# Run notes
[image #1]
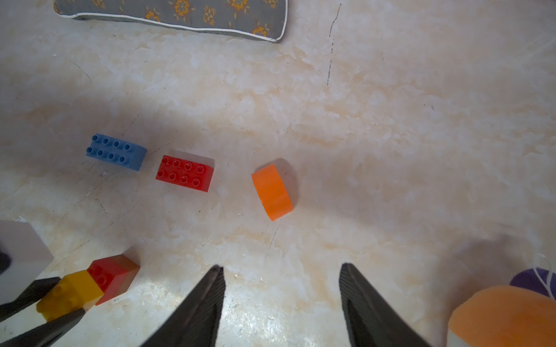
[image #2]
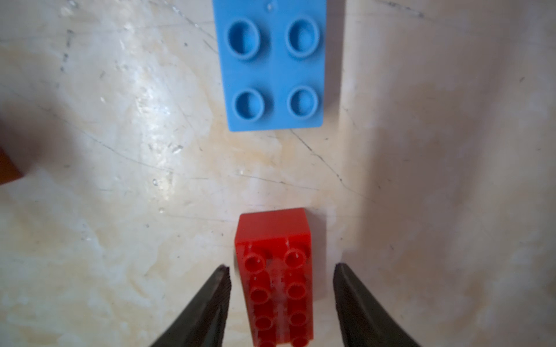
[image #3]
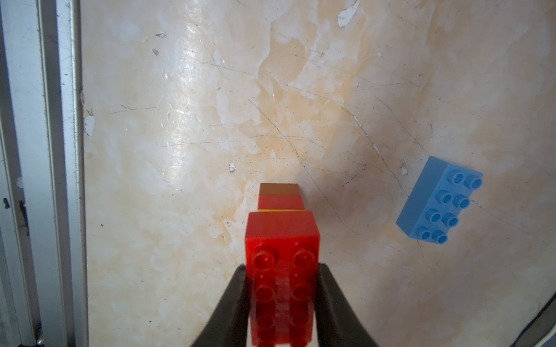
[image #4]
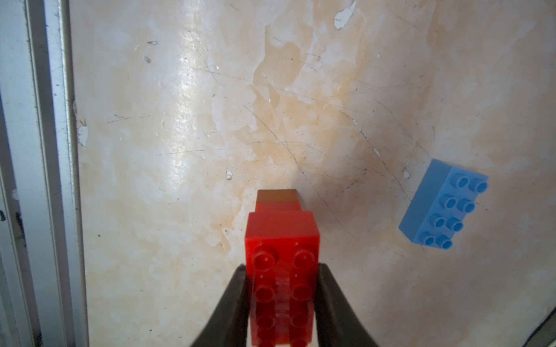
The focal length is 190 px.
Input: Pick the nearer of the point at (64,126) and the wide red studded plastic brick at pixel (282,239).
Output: The wide red studded plastic brick at pixel (282,239)
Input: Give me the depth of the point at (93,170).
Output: 14.6 centimetres
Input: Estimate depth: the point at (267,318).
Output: 8.4 centimetres
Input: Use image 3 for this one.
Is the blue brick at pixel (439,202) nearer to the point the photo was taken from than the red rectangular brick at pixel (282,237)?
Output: No
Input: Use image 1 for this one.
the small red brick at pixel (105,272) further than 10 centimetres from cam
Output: Yes
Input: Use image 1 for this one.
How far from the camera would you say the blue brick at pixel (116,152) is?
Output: 26.3 centimetres
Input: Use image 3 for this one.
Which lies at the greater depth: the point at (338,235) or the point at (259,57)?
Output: The point at (338,235)
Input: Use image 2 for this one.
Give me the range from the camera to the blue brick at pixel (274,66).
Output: 6.3 centimetres
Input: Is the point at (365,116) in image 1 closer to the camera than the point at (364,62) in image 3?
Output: No
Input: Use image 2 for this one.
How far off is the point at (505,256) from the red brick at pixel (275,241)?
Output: 15.3 centimetres
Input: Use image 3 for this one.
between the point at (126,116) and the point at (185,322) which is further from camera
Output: The point at (185,322)
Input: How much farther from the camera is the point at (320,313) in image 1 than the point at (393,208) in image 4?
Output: 6.3 centimetres
